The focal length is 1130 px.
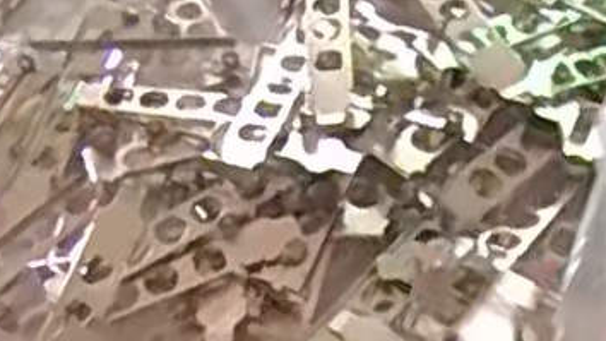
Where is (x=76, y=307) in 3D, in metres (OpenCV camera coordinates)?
(-0.082, 0.049, 0.404)

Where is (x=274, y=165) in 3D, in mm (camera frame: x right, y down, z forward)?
(-11, -2, 435)

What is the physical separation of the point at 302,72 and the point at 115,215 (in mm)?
97

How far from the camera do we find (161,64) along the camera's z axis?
484 millimetres

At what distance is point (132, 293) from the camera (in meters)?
0.41

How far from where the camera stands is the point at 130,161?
438mm

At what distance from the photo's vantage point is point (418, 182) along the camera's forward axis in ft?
1.43

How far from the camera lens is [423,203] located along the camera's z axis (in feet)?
1.43

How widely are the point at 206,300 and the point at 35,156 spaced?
10.7 centimetres

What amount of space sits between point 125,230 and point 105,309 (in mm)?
34

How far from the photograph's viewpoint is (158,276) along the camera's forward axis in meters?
0.42

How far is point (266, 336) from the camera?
40.7 centimetres

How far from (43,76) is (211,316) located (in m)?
0.14

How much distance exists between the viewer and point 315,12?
487 millimetres

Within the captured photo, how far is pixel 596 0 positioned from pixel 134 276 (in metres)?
0.24

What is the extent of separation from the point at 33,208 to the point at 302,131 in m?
0.11

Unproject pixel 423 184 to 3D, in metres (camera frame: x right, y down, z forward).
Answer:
(0.046, 0.005, 0.437)

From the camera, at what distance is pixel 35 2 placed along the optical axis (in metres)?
0.53
